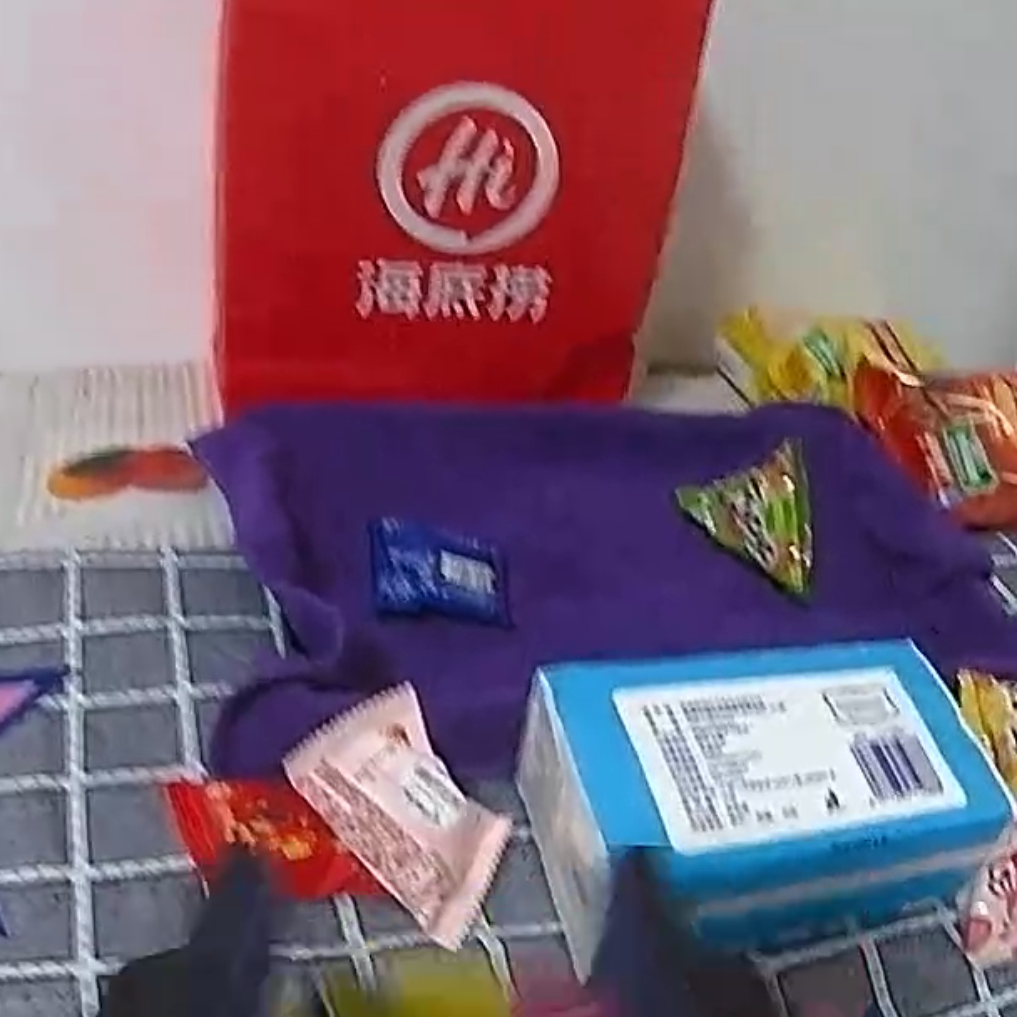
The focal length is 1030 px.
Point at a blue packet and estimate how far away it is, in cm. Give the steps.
Location: (424, 571)
Edges: (371, 564), (502, 578)
Size in the image = sqrt((502 - 371)**2 + (578 - 564)**2) = 132 px
Real size ~ 5.6 cm
Depth = focal length * real size / size in the image = 1030 * 5.6 / 132 = 43.7 cm
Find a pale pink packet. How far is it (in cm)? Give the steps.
Location: (368, 775)
Edges: (337, 718), (485, 893)
Size in the image = sqrt((485 - 337)**2 + (893 - 718)**2) = 229 px
Real size ~ 7.3 cm
Depth = focal length * real size / size in the image = 1030 * 7.3 / 229 = 32.8 cm
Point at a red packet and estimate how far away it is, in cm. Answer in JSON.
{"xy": [219, 812], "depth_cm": 31.6}
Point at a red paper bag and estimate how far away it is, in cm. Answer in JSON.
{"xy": [452, 109], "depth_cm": 42.4}
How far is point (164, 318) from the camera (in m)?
0.575
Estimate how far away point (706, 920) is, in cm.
29.6
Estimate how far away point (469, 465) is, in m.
0.500
